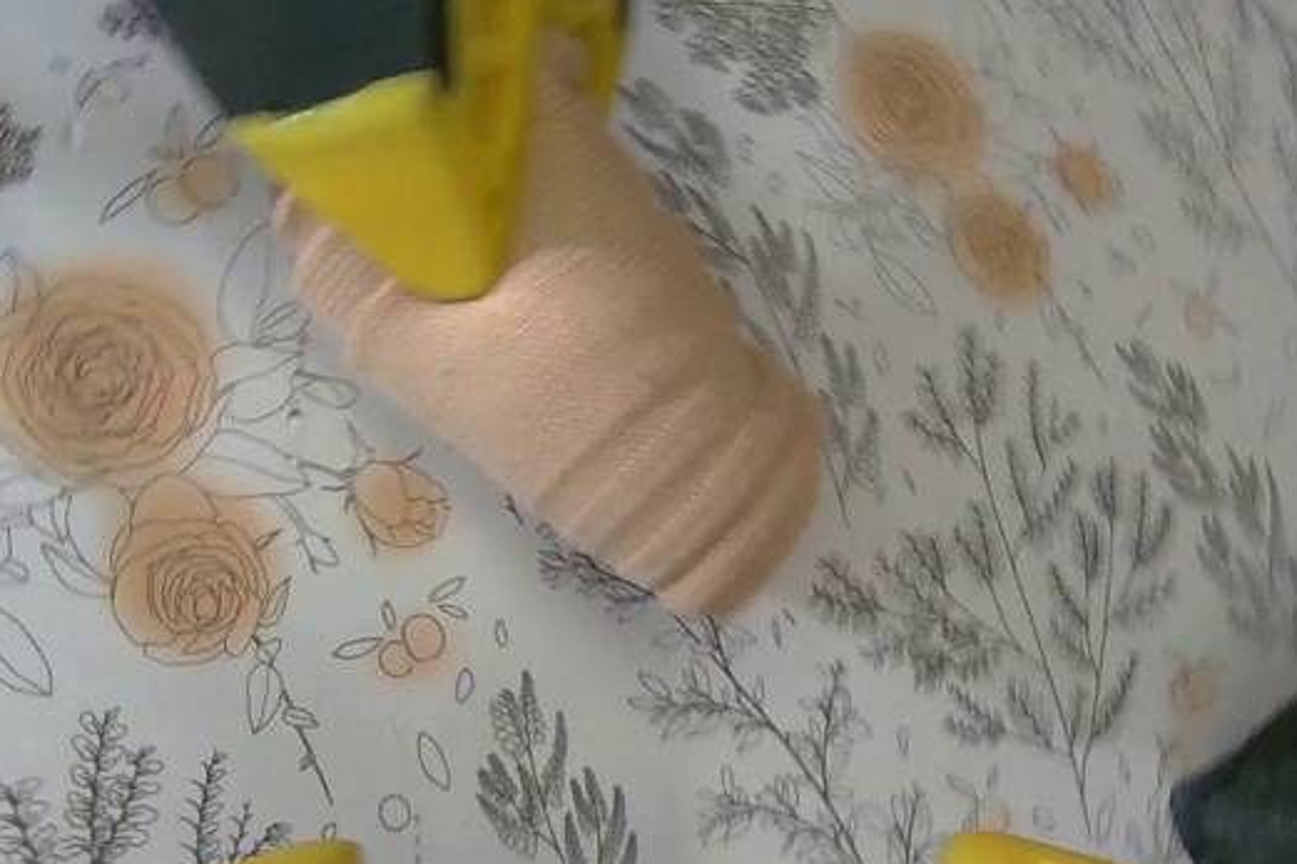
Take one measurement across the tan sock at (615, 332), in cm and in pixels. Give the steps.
Real size ~ 4.9 cm
Endpoints: (453, 442), (705, 272)
Size in the image = sqrt((705 - 453)**2 + (442 - 272)**2) = 304 px
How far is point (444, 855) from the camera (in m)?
0.179
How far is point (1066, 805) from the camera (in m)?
0.221
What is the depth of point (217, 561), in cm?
17.6
